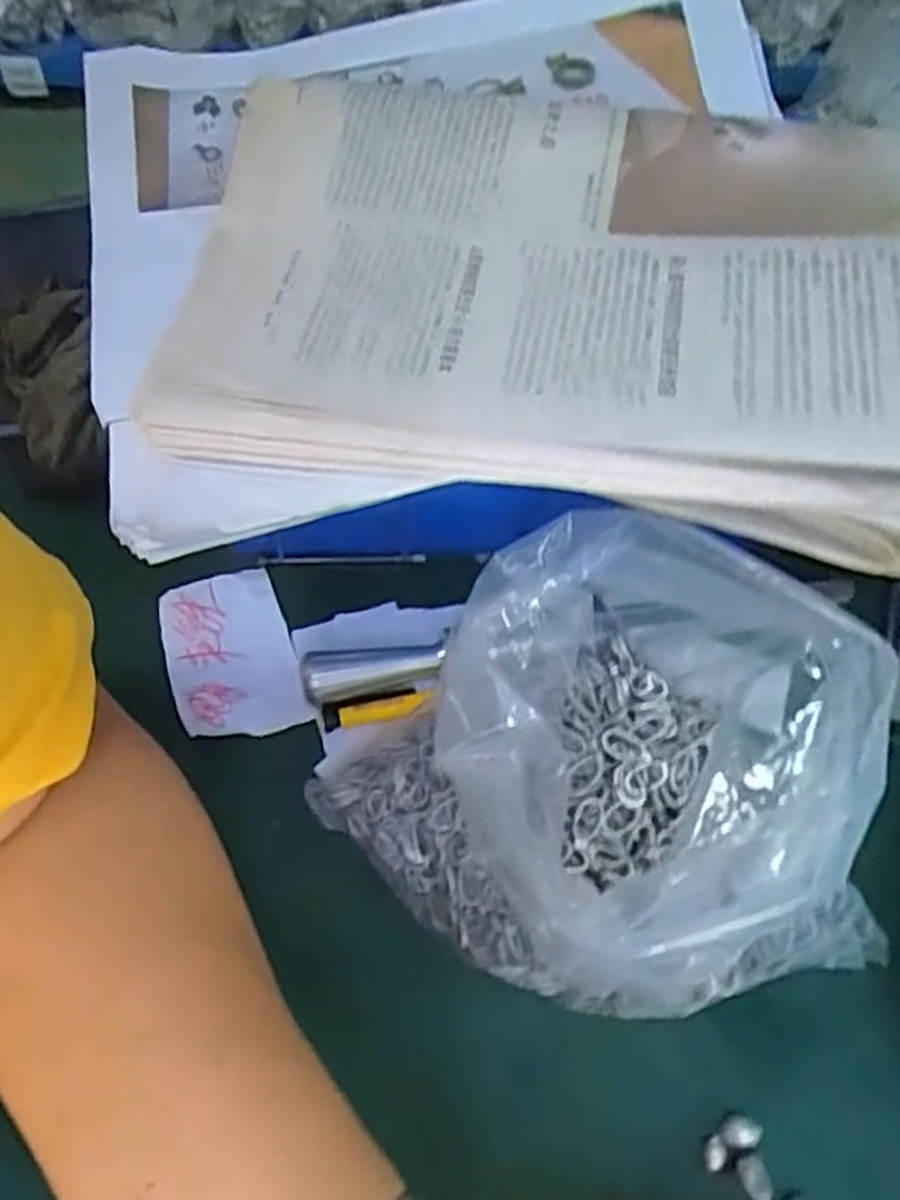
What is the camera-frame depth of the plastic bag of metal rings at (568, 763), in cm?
30.2
